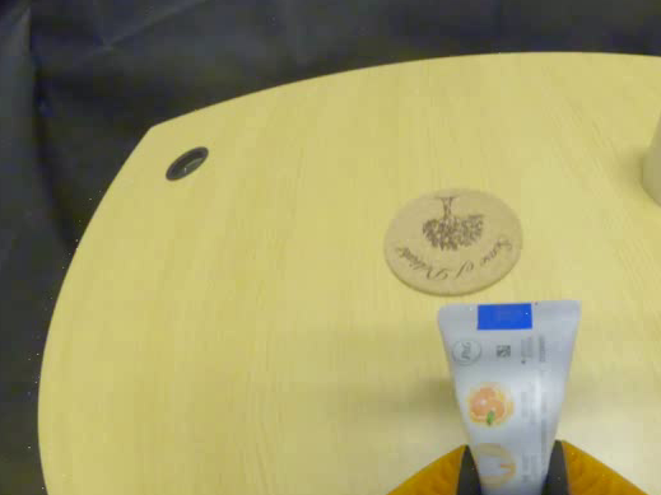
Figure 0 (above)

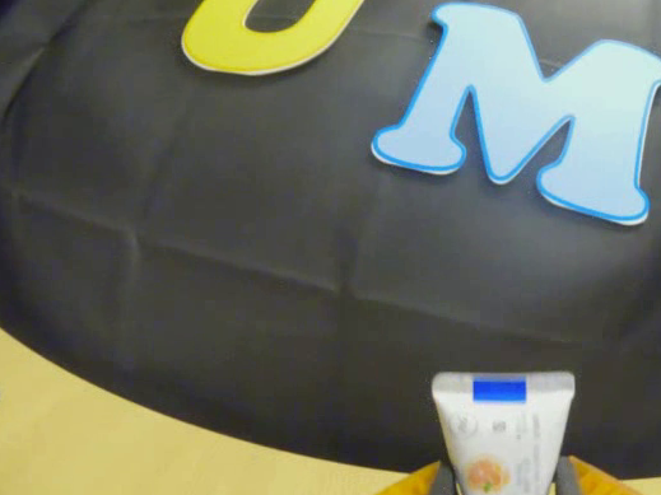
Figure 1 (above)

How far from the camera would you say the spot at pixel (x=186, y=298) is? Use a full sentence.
The spot at pixel (x=186, y=298) appears at a camera distance of 58.4 cm.
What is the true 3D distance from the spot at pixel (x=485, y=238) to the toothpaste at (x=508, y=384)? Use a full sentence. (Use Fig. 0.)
The distance separating the spot at pixel (x=485, y=238) and the toothpaste at (x=508, y=384) is roughly 19.2 cm.
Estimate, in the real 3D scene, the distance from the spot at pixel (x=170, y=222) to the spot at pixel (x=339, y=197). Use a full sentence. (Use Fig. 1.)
The distance separating the spot at pixel (x=170, y=222) and the spot at pixel (x=339, y=197) is roughly 26.7 cm.
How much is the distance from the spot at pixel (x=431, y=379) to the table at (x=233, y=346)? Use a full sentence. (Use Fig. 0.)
From the spot at pixel (x=431, y=379) to the table at (x=233, y=346) it is 14.8 cm.
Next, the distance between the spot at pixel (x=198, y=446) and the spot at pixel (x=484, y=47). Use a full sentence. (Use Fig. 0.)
The spot at pixel (x=198, y=446) and the spot at pixel (x=484, y=47) sit about 71.7 cm from each other.
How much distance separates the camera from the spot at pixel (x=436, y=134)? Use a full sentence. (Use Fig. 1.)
The z-distance from the camera to the spot at pixel (x=436, y=134) is 55.1 cm.
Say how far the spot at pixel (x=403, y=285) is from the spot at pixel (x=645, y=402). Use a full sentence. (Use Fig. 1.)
The real-world distance between the spot at pixel (x=403, y=285) and the spot at pixel (x=645, y=402) is approximately 47.0 cm.
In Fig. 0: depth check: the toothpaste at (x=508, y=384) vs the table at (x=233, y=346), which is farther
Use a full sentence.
Of the toothpaste at (x=508, y=384) and the table at (x=233, y=346), the one sitting further away is the table.
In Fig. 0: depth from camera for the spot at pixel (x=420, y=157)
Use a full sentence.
The distance from the camera to the spot at pixel (x=420, y=157) is 36.3 cm.
